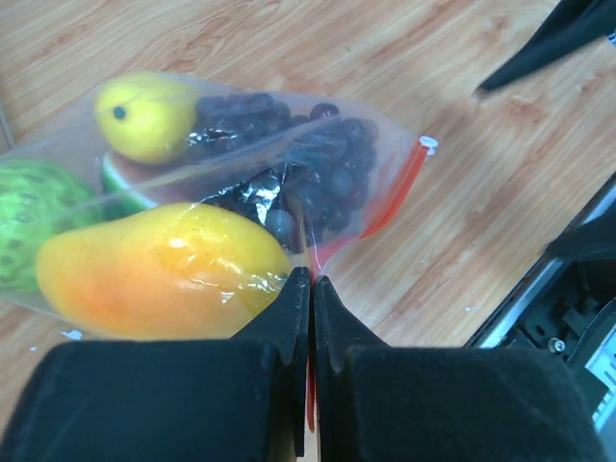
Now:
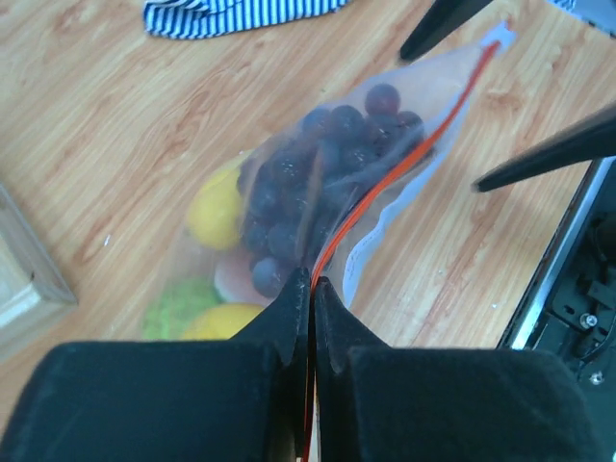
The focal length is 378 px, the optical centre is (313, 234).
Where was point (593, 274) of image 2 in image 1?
[572, 301]
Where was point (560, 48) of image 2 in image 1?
[593, 74]
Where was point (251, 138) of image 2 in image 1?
[263, 77]
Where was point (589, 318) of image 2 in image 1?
[558, 343]
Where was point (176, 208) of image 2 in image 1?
hidden
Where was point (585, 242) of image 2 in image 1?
[572, 268]
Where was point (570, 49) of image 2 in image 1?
[602, 78]
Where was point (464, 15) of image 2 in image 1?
moved
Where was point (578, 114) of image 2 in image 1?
[595, 143]
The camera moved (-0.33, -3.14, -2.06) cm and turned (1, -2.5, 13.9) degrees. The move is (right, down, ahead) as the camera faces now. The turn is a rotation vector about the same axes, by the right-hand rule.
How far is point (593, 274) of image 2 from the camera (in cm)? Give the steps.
Match in image 1: (572, 301)
Lens distortion: small
Without the rotation = (572, 301) rotated by (-1, 2.5, -13.9) degrees = (607, 242)
Parallax in y = 242 − 274 = -32 px
Pixels from centre = 242 − 234 = 8 px
Depth = (focal length × move down − pixels from centre × move ahead) / parallax = (378 × (-3.14) − 8 × (-2.06)) / (-32) = (-1186.92 − (-16.48)) / (-32) = -1170.44 / (-32) = 36.6 cm
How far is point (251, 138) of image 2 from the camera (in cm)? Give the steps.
Match in image 1: (263, 77)
Lens distortion: small
Without the rotation = (263, 77) rotated by (-1, 2.5, -13.9) degrees = (245, 100)
Parallax in y = 100 − 138 = -38 px
Pixels from centre = 100 − 234 = -134 px
Depth = (focal length × move down − pixels from centre × move ahead) / parallax = (378 × (-3.14) − (-134) × (-2.06)) / (-38) = (-1186.92 − 276.04) / (-38) = -1462.96 / (-38) = 38.5 cm
